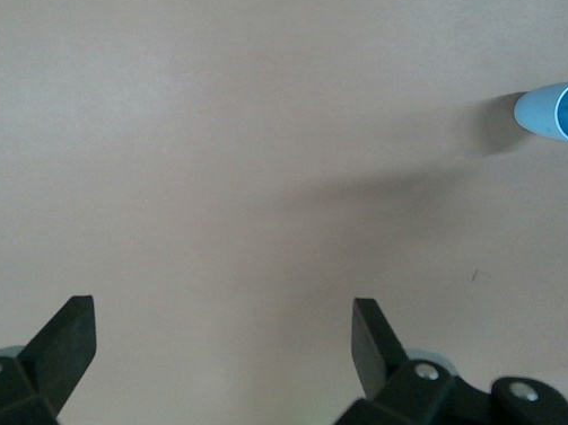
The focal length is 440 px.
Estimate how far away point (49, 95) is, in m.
0.611
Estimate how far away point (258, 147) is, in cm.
62.1
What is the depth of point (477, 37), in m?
0.602
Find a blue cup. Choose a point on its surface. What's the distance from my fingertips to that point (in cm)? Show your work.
Where the fingertips would meet: pixel (223, 324), depth: about 16.4 cm
Blue cup: pixel (566, 114), depth: about 58.0 cm
Forward = object depth - fingertip depth = 58.0 - 16.4 = 41.6 cm
Right of the fingertips: about 43.2 cm
Down from the fingertips: about -12.2 cm
Straight-line distance = sqrt(forward^2 + right^2 + down^2) = sqrt(41.6^2 + 43.2^2 + (-12.2)^2) = 61.2 cm
